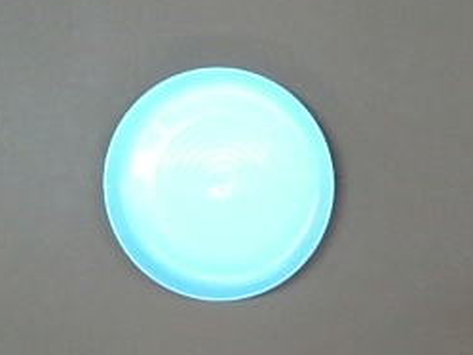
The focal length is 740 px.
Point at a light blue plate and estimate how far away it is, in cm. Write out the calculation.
Location: (219, 175)
Endpoints: (218, 69), (218, 300)
Size in pixels = 300 - 69 = 231 px
True size ~ 18.5 cm
Distance from the camera = focal length * true size / size in pixels = 740 * 18.5 / 231 = 59.3 cm
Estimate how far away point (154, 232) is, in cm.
60.6
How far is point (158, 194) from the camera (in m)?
0.60
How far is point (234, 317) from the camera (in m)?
0.62
